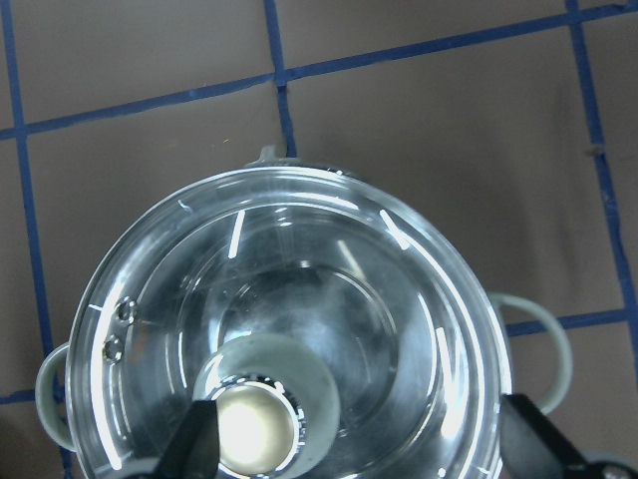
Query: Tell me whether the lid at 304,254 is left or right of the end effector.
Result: left
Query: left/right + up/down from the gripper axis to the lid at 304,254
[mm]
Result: 24 millimeters to the left; 29 millimeters up
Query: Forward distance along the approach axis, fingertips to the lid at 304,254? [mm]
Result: about 166 millimeters
